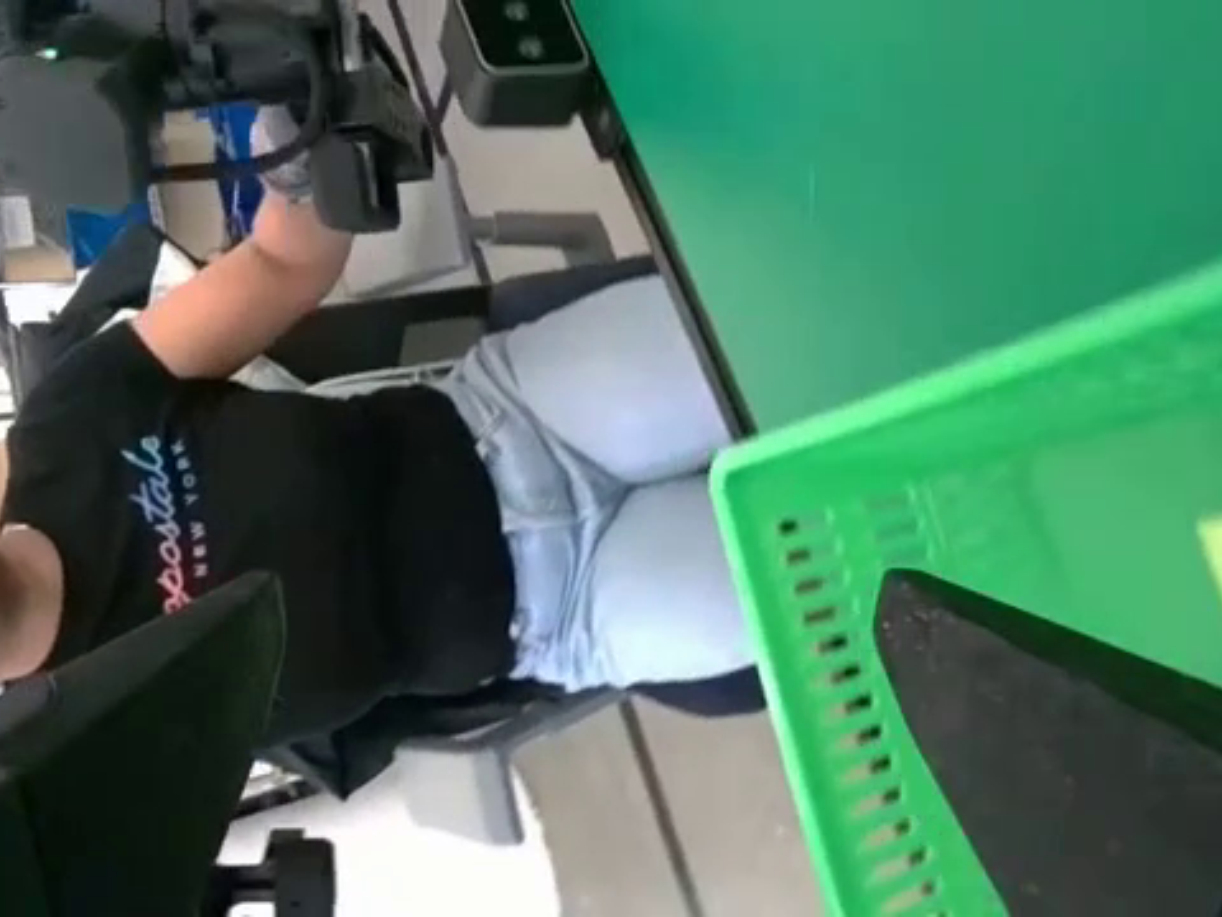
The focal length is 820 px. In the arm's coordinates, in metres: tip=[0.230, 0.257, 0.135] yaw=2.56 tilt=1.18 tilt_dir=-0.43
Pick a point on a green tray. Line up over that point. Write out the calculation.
Green tray: at (1073, 472)
Where the gripper would land: (1184, 431)
Error right in the image ≈ -0.016 m
Error up in the image ≈ -0.016 m
Image right, in the arm's axes = (cos(yaw), sin(yaw)) = (cos(2.56), sin(2.56)) = (-0.836, 0.549)
Image up, in the arm's axes = (-sin(yaw), cos(yaw)) = (-0.549, -0.836)
Move = error right × image right + error up × image up = -0.016 × (-0.836, 0.549) + (-0.016) × (-0.549, -0.836) = (0.022, 0.005) m
Target = tip + move = (0.230, 0.257) + (0.022, 0.005) = (0.252, 0.262) m
Length of the move = √(0.022² + 0.005²) = 0.023 m
Lined up already (within 0.02 m)? 0.023 ≥ 0.02, so no
